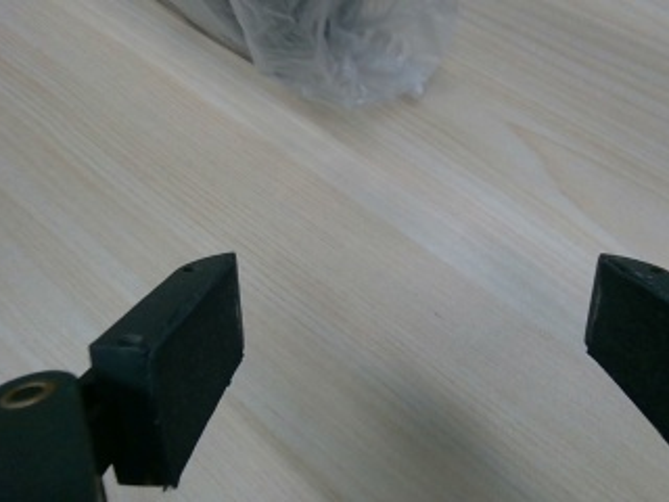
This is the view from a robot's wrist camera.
How far does the camera sit from point (49, 36)? Reply in plain English.

The range from the camera to point (49, 36) is 225 millimeters.

Please tell me the depth of point (283, 471) as seen from the camera. Reply in plain English.

Point (283, 471) is at a depth of 141 millimeters.

What's the distance to point (126, 268) from the camera position? Reply in plain English.

The camera sees point (126, 268) at a depth of 174 millimeters.

